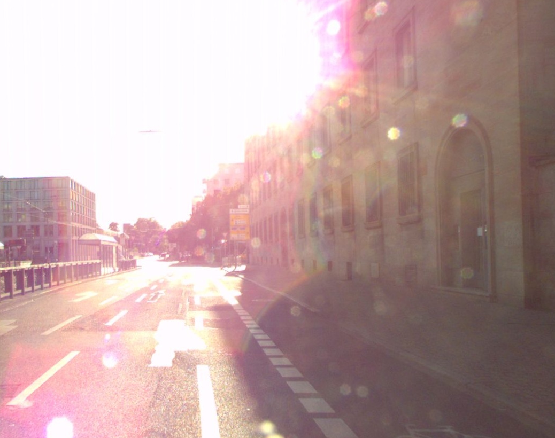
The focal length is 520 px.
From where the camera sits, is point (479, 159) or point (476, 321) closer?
point (476, 321)

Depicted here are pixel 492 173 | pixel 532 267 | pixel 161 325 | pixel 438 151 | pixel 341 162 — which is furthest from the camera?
pixel 341 162

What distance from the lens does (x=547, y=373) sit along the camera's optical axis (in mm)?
6918

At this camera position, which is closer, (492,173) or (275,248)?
(492,173)

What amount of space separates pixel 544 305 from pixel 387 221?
8253mm

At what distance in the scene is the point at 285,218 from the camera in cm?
4031

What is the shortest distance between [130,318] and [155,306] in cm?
317

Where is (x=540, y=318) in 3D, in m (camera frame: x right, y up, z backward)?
(4.87, -1.95, -11.55)

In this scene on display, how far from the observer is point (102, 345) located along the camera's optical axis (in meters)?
8.34

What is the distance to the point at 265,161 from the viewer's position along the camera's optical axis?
5106cm

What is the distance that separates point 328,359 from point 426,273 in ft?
33.4

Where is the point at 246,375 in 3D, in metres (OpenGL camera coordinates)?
(-0.44, -1.94, -6.50)

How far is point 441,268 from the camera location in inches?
641

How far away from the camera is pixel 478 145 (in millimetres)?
14931

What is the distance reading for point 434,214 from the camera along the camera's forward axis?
55.2 ft

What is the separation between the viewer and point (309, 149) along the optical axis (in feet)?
107

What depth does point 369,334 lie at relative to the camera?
1023 centimetres

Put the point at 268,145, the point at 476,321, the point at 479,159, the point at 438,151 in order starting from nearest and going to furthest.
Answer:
the point at 476,321 < the point at 479,159 < the point at 438,151 < the point at 268,145

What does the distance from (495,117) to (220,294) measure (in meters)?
10.6

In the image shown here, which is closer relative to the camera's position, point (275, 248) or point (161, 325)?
point (161, 325)

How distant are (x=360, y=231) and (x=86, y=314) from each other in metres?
13.8

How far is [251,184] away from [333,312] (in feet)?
163

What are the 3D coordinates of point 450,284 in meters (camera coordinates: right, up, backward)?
(4.60, -1.88, -16.17)
